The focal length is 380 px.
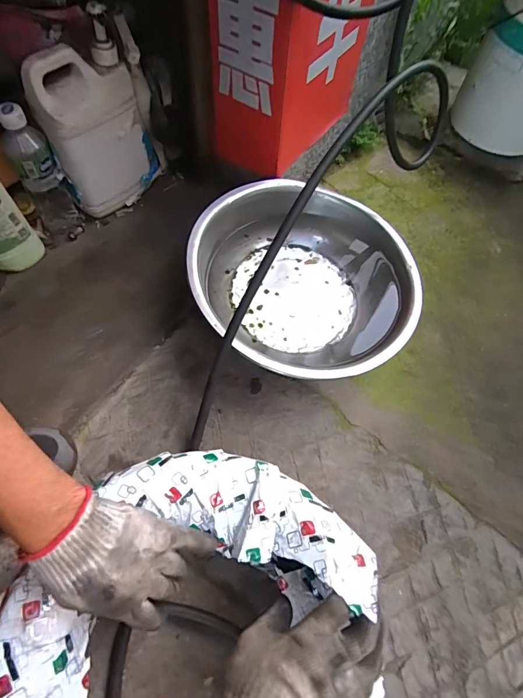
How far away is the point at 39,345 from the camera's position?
1.865ft

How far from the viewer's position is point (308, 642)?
31.3 centimetres

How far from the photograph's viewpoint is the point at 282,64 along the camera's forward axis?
1.727 feet

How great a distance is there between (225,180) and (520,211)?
0.802m

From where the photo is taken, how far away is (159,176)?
0.733m

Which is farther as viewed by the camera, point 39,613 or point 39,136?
point 39,136

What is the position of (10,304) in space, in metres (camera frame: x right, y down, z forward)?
(-0.398, -0.071, 0.605)

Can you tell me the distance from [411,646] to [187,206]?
76.4 centimetres

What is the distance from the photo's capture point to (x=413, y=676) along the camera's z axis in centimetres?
47.2

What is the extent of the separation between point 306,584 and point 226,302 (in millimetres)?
399

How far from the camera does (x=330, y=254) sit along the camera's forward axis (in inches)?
26.83

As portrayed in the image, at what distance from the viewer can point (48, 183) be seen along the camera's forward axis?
588 millimetres

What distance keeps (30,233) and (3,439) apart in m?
0.451

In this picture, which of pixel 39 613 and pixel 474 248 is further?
pixel 474 248

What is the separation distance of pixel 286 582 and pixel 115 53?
0.738 meters

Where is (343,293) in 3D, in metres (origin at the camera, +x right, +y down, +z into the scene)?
(0.141, -0.095, 0.656)

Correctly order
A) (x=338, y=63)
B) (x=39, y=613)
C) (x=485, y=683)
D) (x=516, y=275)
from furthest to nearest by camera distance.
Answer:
1. (x=516, y=275)
2. (x=338, y=63)
3. (x=485, y=683)
4. (x=39, y=613)

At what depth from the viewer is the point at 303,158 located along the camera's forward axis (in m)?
0.745

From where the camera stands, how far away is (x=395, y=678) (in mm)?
466

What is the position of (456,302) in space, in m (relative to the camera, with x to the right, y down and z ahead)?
(0.385, -0.092, 0.754)

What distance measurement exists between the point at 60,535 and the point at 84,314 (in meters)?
0.377

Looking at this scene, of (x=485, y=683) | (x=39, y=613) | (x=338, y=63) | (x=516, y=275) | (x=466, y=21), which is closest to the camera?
(x=39, y=613)

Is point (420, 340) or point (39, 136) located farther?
point (420, 340)
